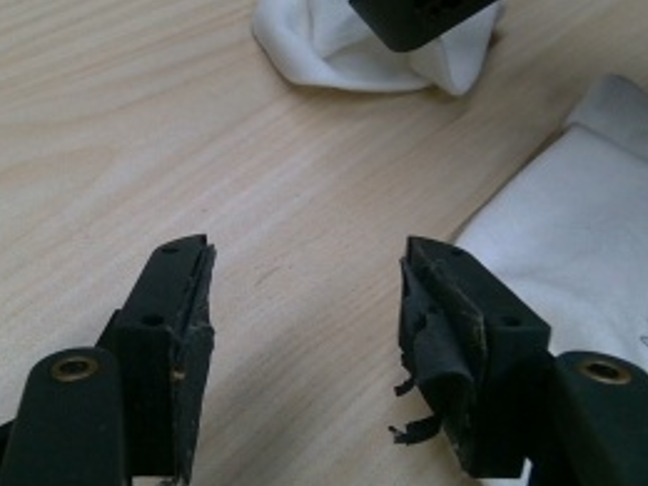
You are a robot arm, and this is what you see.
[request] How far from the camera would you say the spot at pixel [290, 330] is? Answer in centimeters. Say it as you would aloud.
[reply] fourteen centimetres
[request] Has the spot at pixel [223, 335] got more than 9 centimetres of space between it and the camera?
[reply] yes
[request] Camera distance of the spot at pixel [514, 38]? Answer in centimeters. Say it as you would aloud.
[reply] twenty-four centimetres
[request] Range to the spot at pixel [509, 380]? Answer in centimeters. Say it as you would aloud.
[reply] eight centimetres
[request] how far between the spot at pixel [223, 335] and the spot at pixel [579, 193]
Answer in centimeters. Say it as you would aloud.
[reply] twelve centimetres
